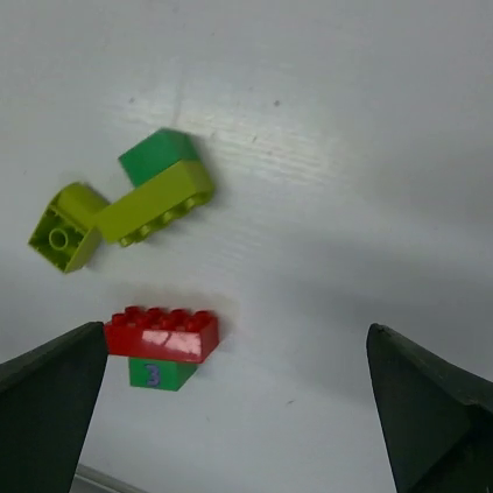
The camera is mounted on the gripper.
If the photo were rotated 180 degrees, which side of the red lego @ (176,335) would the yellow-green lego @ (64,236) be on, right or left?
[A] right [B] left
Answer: [A]
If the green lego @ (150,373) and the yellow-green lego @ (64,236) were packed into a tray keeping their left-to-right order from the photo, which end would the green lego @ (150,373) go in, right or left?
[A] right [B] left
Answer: [A]
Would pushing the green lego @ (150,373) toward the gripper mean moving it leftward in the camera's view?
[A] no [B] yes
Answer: [A]
